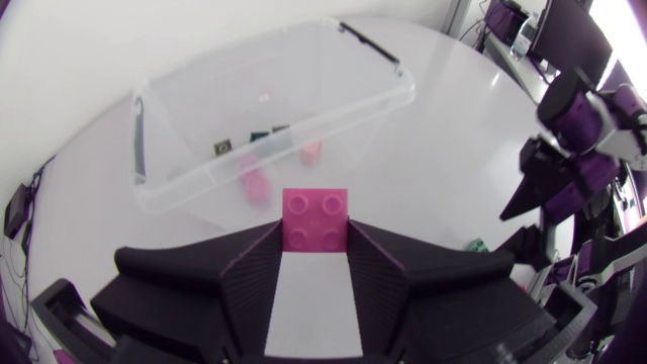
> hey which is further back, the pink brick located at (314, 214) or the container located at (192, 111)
the container
